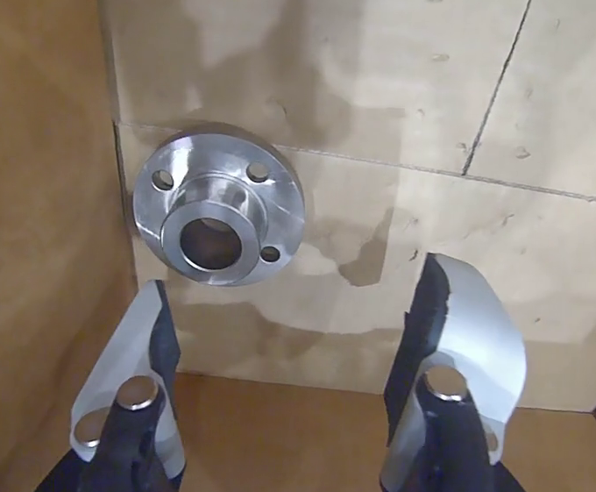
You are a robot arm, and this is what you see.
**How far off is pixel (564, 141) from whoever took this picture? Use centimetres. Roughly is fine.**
Relative to the camera, pixel (564, 141) sits at a depth of 16 cm.

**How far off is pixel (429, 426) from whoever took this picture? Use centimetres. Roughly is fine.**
Relative to the camera, pixel (429, 426) sits at a depth of 8 cm.

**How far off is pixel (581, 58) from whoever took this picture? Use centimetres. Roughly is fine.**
Relative to the camera, pixel (581, 58) sits at a depth of 14 cm.

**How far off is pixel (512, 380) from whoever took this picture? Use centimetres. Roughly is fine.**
Relative to the camera, pixel (512, 380) sits at a depth of 9 cm.

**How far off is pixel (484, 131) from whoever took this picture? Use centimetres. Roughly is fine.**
Relative to the camera, pixel (484, 131) sits at a depth of 16 cm.

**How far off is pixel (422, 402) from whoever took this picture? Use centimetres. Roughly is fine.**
Relative to the camera, pixel (422, 402) sits at a depth of 8 cm.

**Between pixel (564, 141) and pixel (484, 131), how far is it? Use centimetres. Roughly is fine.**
Between pixel (484, 131) and pixel (564, 141), the distance is 3 cm.

